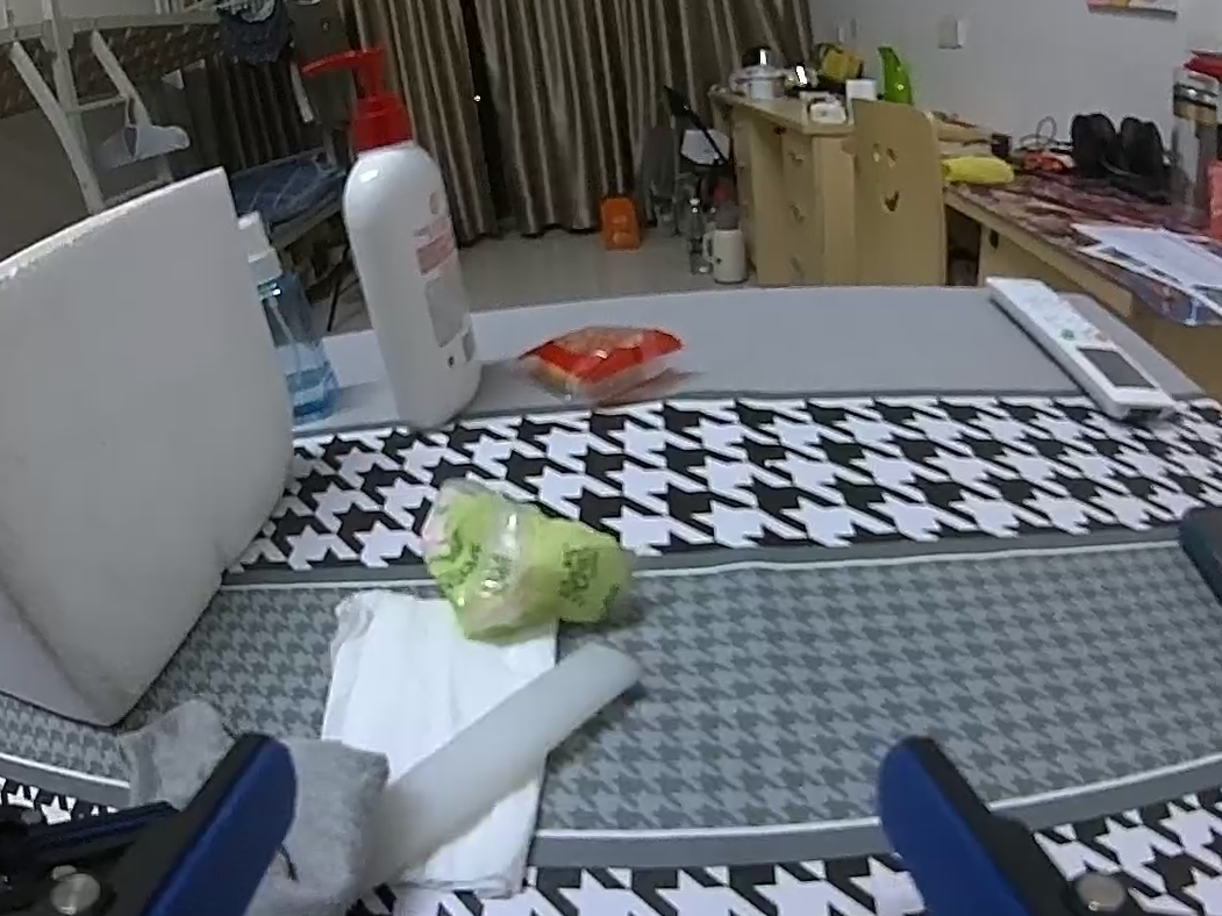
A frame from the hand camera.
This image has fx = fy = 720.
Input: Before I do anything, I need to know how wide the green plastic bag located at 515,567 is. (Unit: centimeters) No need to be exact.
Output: ~4 cm
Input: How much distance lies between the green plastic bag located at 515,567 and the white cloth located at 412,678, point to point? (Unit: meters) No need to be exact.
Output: ~0.05 m
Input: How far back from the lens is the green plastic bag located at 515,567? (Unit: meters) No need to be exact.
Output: ~0.22 m
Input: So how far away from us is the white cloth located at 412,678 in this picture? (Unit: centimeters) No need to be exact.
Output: ~22 cm
